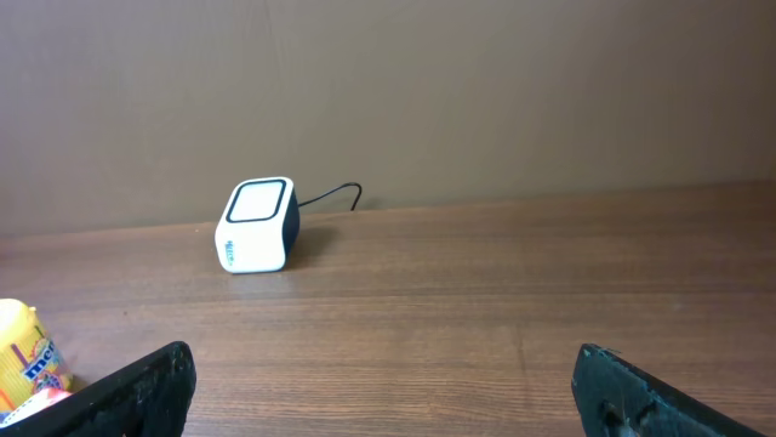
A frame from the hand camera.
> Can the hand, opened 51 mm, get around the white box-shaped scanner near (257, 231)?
no
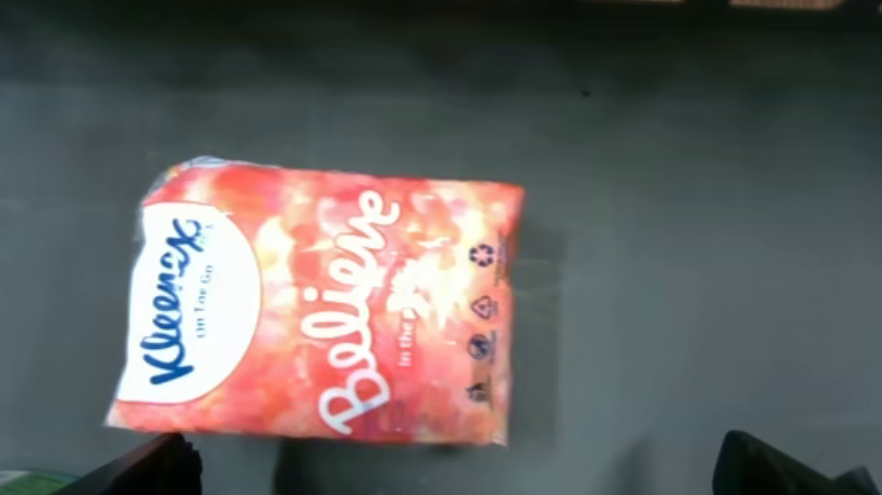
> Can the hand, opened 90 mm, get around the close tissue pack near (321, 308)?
yes
